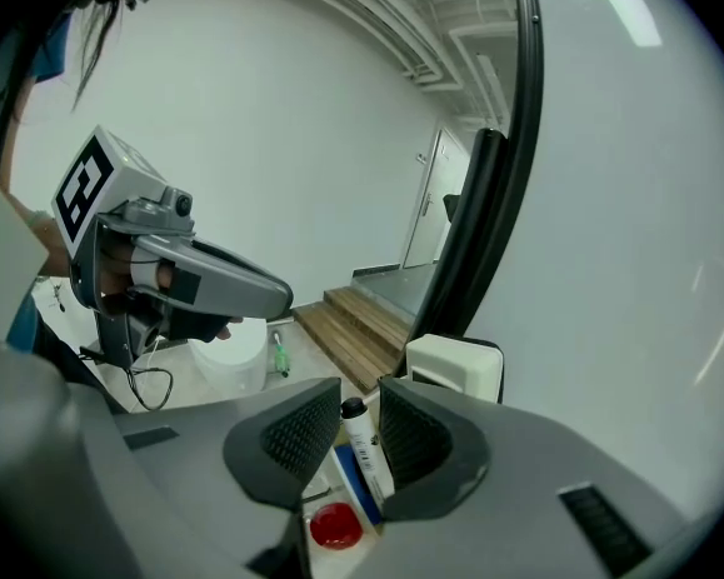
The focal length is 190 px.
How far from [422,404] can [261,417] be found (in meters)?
0.062

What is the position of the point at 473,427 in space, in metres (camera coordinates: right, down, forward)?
(0.037, 0.046, 0.051)

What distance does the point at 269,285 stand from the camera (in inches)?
4.26

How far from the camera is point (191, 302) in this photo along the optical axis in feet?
0.255

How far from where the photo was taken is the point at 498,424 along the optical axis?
0.049 metres

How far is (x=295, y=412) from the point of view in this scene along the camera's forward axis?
67 millimetres

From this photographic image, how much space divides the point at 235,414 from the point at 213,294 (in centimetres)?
6.3

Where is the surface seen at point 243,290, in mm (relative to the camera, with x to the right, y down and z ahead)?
(-67, 1, 96)

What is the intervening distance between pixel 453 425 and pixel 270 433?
6.2 centimetres

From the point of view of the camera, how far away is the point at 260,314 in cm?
10.7

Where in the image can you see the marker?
(367, 452)

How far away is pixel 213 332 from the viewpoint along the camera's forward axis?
4.34 inches

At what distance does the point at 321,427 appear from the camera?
0.283 feet

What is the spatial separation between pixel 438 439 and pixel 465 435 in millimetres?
11

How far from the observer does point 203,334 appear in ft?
0.352
